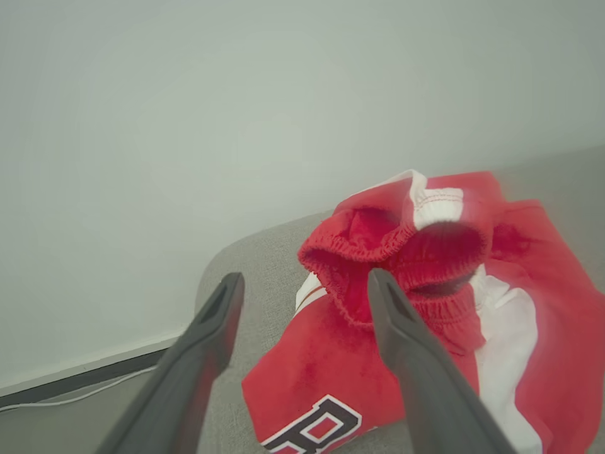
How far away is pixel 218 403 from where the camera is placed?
231 millimetres

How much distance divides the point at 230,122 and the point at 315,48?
169 millimetres

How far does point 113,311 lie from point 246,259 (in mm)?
402

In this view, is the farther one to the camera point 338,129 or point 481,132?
point 481,132

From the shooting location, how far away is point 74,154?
1.444 feet

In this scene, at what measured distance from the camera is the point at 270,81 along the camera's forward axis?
18.45 inches

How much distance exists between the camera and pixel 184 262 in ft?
1.94

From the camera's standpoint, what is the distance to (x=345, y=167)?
1.927 ft

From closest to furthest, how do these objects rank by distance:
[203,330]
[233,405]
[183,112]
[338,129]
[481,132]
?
[203,330] → [233,405] → [183,112] → [338,129] → [481,132]

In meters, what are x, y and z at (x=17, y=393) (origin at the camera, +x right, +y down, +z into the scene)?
(-0.594, 0.347, 0.609)

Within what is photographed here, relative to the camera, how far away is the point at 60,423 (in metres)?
0.58

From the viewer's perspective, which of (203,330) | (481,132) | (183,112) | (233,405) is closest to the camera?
(203,330)

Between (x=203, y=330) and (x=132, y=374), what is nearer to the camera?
(x=203, y=330)

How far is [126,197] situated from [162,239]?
9.8cm

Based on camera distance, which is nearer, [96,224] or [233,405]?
[233,405]

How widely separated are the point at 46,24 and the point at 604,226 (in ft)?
2.12

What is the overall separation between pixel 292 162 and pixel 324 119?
0.09 m

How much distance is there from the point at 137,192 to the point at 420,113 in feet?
1.69

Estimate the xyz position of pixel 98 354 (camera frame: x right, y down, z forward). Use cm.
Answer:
(-43.3, 27.1, 64.0)

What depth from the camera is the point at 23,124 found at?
1.320ft

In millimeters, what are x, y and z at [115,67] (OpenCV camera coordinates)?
(-251, -213, 403)

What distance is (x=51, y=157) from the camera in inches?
17.08

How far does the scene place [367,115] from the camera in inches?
21.43
